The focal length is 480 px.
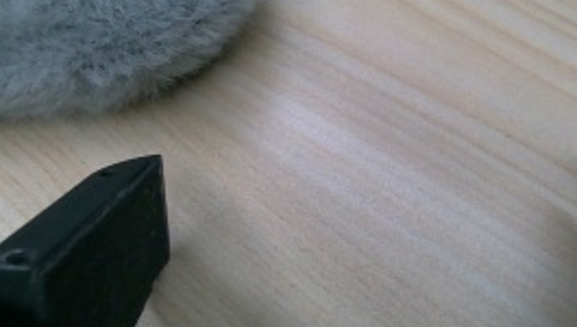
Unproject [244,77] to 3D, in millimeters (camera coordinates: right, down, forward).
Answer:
(-11, -22, 123)

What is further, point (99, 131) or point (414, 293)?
point (99, 131)

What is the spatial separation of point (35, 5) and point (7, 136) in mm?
34

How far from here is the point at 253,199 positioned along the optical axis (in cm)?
10.9

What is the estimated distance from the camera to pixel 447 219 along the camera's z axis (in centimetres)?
10.3

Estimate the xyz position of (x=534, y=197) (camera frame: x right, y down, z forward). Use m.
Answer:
(0.056, 0.008, 0.104)

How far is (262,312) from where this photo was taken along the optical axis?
0.10 m

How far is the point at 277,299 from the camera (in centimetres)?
10.0

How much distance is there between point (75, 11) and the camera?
108 mm

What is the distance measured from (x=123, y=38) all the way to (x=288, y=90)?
40mm

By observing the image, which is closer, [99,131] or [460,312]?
[460,312]

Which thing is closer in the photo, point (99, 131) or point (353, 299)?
point (353, 299)

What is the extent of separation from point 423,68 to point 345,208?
4.3 centimetres

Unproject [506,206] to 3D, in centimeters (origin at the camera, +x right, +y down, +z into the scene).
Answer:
(4.9, 1.0, 10.3)

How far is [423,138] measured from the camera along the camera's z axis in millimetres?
112

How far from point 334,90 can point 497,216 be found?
4.9cm

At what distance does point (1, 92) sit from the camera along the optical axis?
11.2 cm

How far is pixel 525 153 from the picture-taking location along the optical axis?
108 millimetres

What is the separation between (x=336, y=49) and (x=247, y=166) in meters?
0.04

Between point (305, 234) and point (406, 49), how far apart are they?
5.6cm

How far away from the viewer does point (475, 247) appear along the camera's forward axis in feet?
0.33
